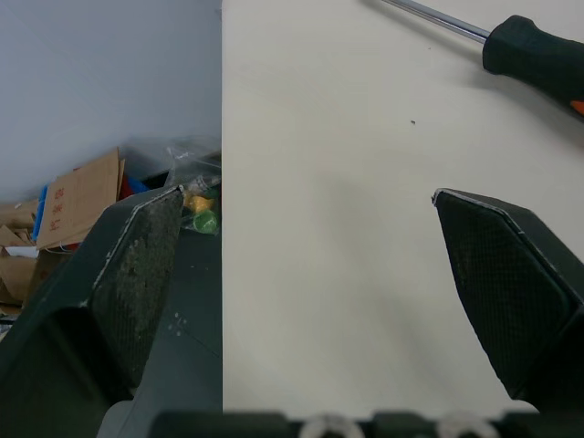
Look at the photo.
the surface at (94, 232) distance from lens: 7 cm
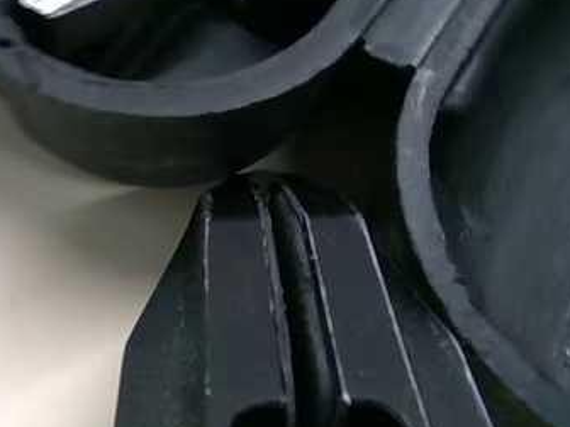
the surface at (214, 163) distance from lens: 9 cm
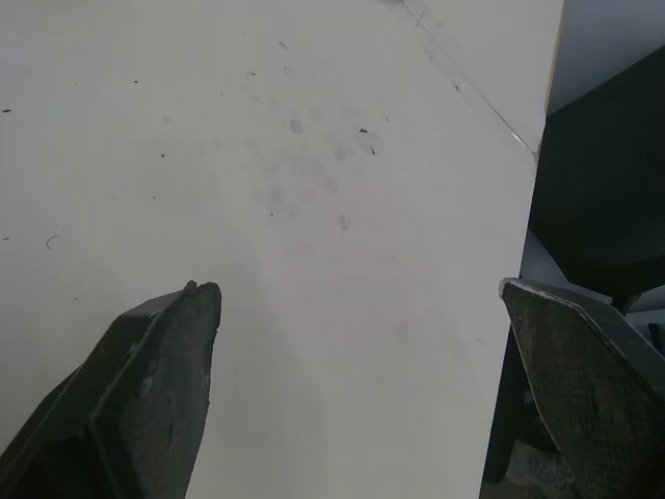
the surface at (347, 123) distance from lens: 21 cm
